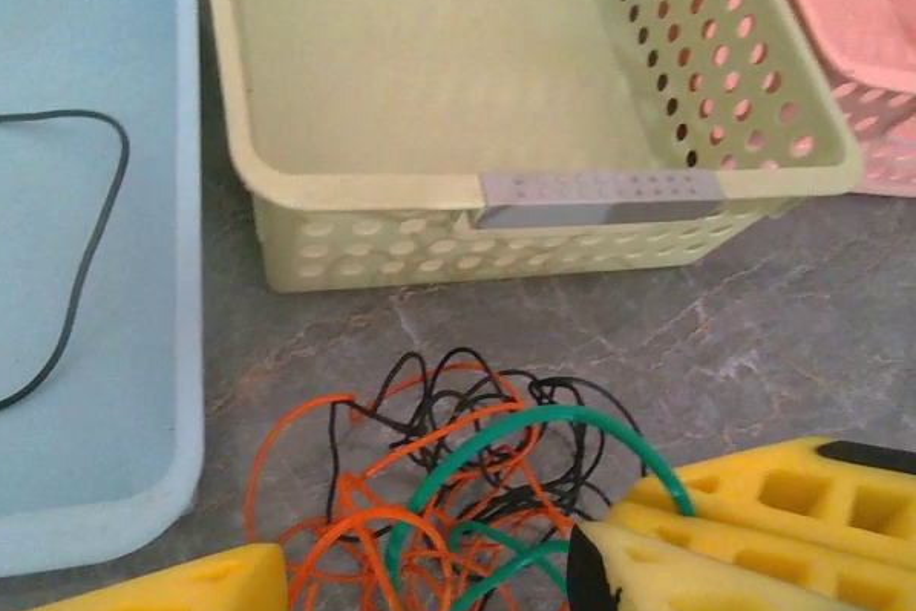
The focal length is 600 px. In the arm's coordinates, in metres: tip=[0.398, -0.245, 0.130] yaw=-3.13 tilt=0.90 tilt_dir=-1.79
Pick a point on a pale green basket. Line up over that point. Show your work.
Pale green basket: at (382, 247)
Where the gripper would land: (334, 579)
Error right in the image ≈ 0.005 m
Error up in the image ≈ 0.101 m
Image right, in the arm's axes = (cos(yaw), sin(yaw)) = (cos(-3.13), sin(-3.13)) = (-1.000, -0.012)
Image up, in the arm's axes = (-sin(yaw), cos(yaw)) = (0.012, -1.000)
Move = error right × image right + error up × image up = 0.005 × (-1.000, -0.012) + 0.101 × (0.012, -1.000) = (-0.004, -0.101) m
Goal = tip + move = (0.398, -0.245) + (-0.004, -0.101) = (0.394, -0.346) m
Length of the move = √((-0.004)² + (-0.101)²) = 0.101 m
Lined up already (within 0.02 m)? 0.101 ≥ 0.02, so no
